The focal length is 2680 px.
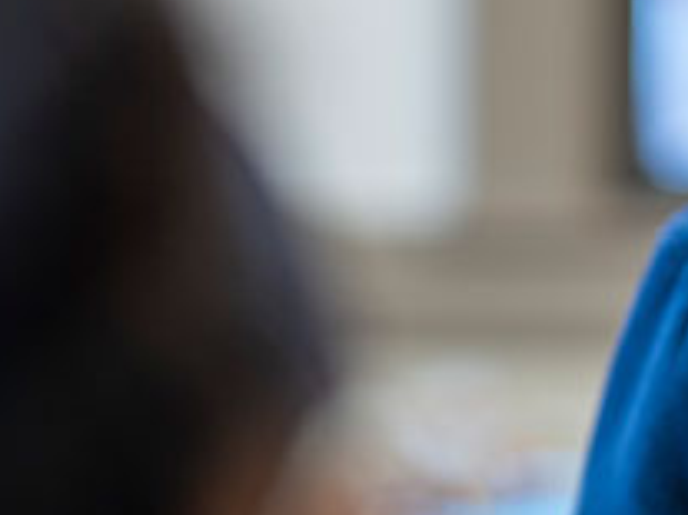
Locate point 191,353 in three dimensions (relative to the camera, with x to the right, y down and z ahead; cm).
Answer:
(-3, 2, 60)

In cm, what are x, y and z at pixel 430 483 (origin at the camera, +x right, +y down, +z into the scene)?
(8, 21, 245)

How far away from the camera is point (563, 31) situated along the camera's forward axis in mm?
3078

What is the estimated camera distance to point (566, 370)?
311 centimetres

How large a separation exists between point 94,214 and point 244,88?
62mm

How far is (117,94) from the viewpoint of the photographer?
0.60m

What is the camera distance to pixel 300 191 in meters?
0.67

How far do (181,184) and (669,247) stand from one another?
579 mm

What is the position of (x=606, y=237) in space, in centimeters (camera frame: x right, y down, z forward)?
(30, -2, 310)

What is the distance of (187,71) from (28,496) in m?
0.10

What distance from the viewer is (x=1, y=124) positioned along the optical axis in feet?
1.89

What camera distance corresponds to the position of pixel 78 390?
0.58 m

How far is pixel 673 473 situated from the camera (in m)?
1.12

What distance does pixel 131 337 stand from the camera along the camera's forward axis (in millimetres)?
588

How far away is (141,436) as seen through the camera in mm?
590
